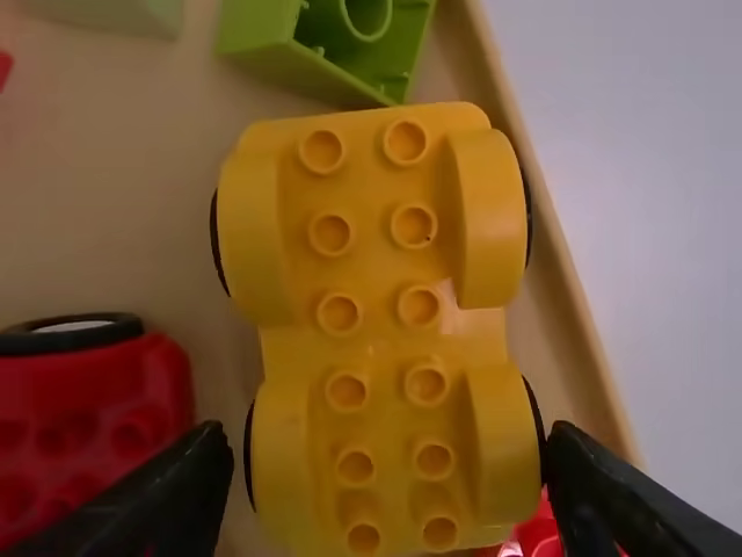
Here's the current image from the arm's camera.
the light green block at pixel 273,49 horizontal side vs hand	left
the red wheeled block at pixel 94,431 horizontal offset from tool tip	left 0.06m
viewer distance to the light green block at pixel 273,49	0.08m
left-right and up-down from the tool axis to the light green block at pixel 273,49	left 0.02m / up 0.07m
